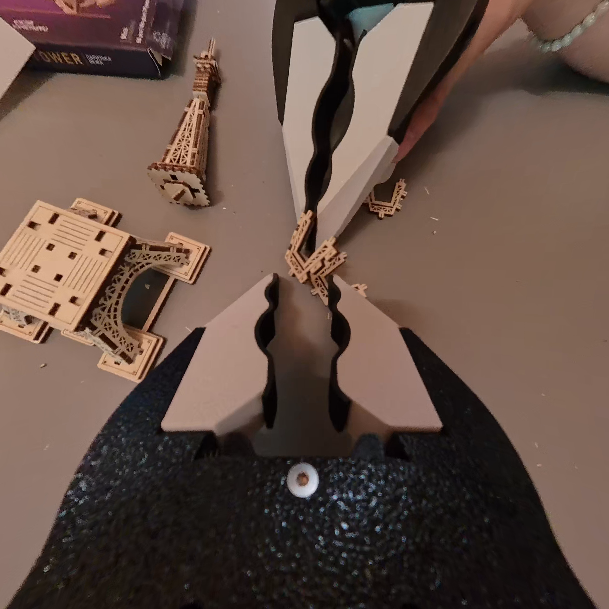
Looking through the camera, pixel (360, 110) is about 11 cm away.
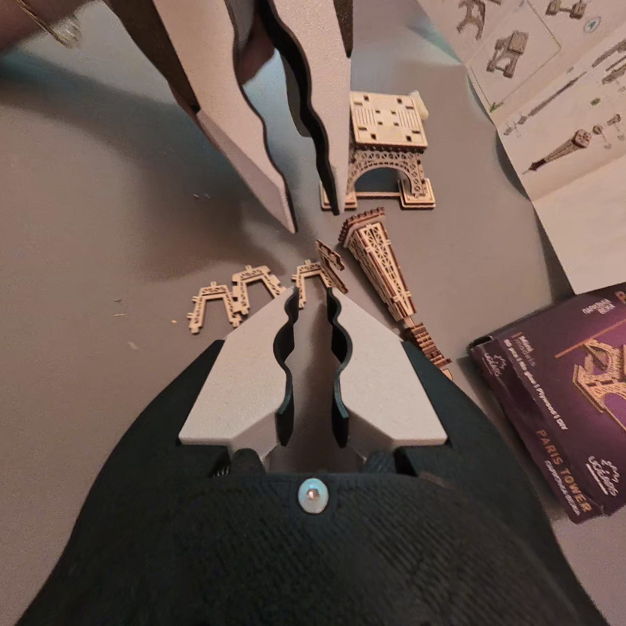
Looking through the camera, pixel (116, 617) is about 4 cm away.
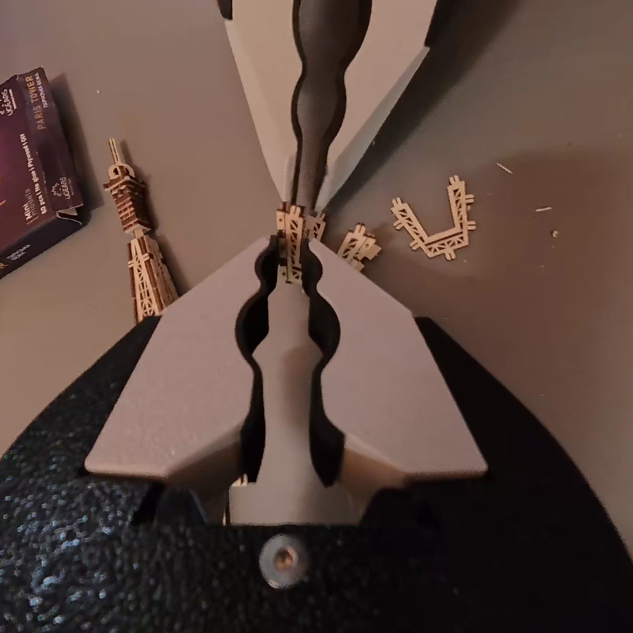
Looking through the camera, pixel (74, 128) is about 20 cm away.
